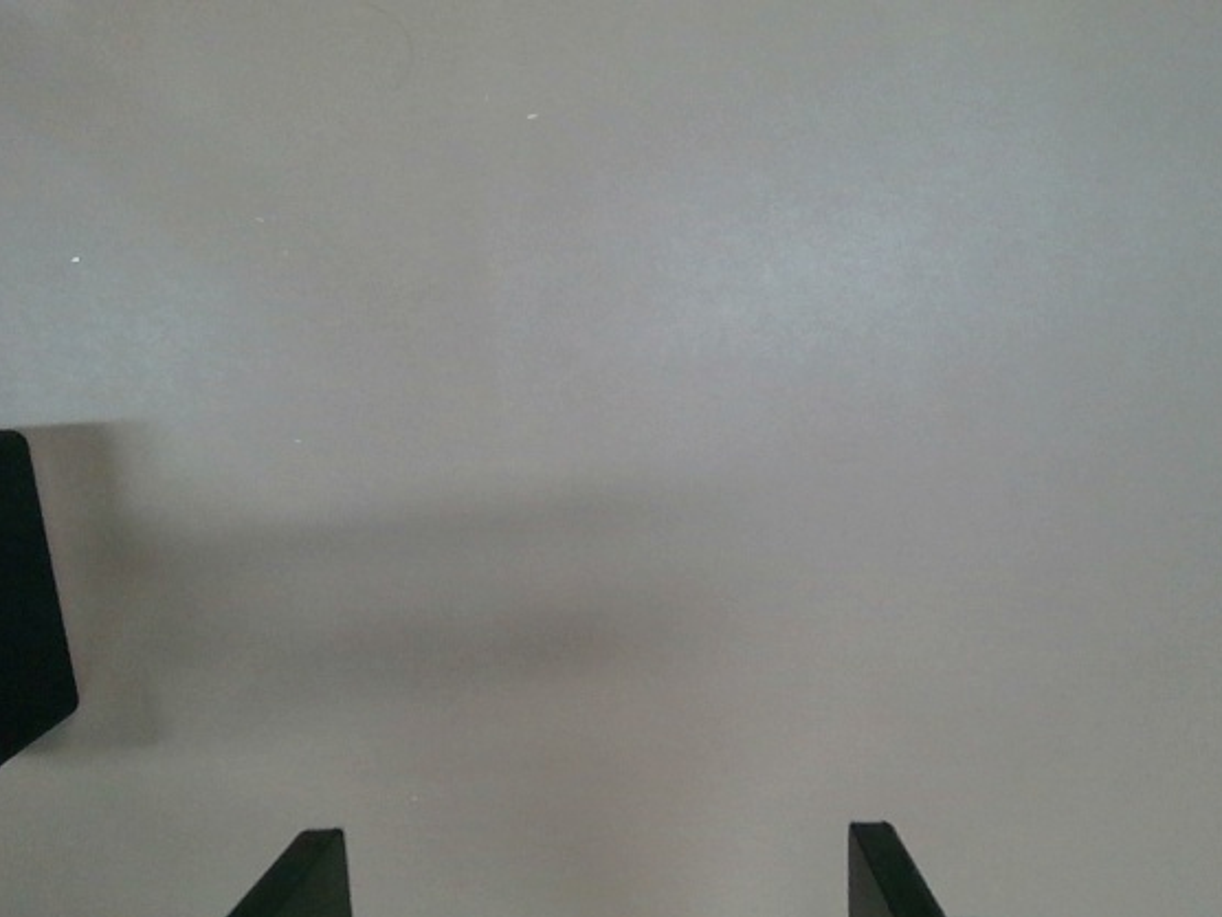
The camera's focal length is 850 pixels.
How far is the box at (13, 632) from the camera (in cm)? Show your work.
Actual size ≈ 23.0 cm
Endpoints: (13, 432), (13, 757)
Apparent size = 757 − 432 = 325 px
Depth = focal length × actual size / apparent size = 850 × 23.0 / 325 = 60.2 cm
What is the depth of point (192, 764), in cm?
67.9
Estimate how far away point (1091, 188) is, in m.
0.569
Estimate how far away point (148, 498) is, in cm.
63.7
